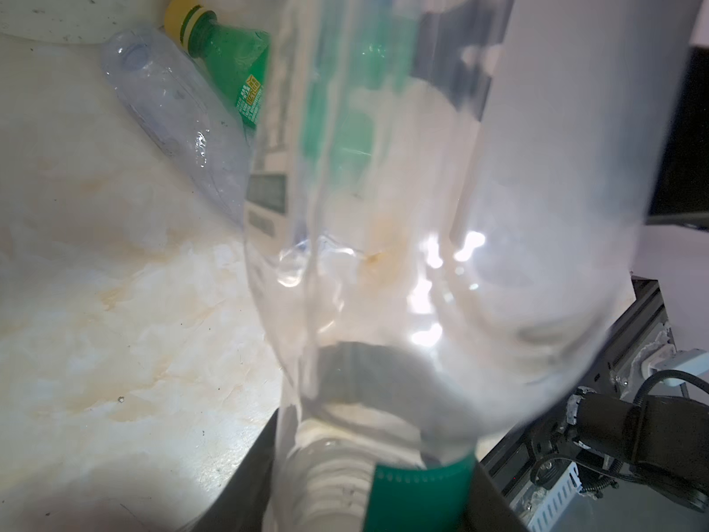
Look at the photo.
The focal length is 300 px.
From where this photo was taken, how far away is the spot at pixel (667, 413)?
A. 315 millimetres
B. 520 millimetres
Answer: A.
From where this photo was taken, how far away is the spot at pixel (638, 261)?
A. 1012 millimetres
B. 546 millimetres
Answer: B.
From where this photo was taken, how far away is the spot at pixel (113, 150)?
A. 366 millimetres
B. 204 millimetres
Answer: B.
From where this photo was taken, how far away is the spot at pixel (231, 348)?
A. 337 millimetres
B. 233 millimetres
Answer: B.
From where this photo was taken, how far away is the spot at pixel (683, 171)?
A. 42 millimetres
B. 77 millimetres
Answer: B.
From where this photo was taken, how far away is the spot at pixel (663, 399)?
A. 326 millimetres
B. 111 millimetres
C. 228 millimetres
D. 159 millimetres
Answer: A.
